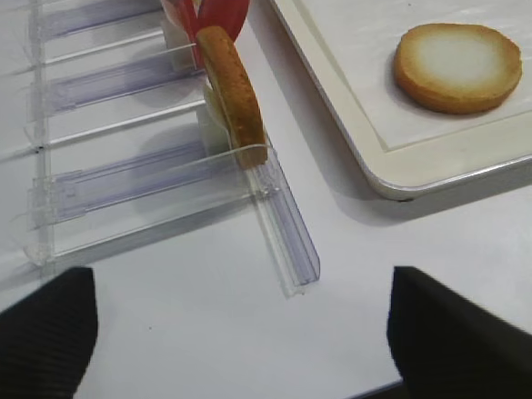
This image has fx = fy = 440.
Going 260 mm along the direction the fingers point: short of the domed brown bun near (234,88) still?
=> No
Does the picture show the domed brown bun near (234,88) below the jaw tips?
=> No
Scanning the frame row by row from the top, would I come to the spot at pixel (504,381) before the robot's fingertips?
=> No
